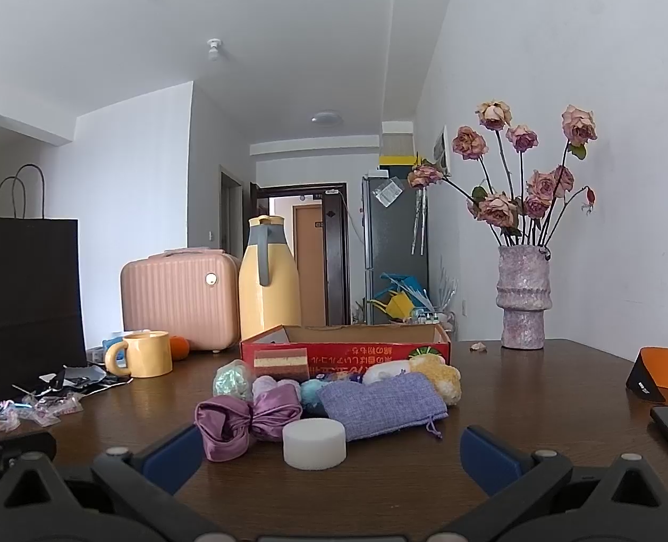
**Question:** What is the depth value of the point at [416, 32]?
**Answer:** 91.2in

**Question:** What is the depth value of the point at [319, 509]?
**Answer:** 9.8in

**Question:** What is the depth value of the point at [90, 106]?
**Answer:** 120.0in

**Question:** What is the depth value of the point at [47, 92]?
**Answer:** 99.5in

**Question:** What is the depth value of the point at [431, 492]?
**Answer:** 10.4in

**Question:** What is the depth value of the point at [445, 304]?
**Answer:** 101.9in

